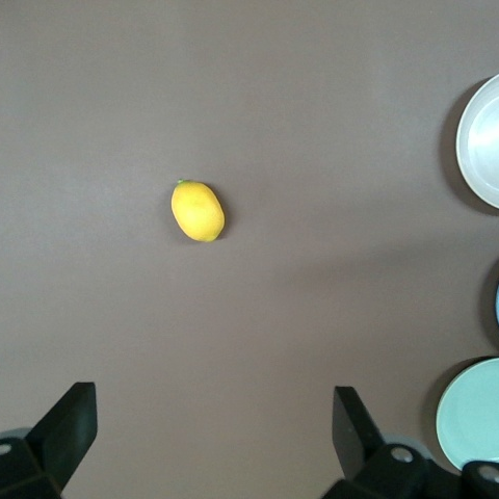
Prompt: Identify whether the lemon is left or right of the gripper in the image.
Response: left

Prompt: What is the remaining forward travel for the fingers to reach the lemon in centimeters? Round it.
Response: ~37 centimetres

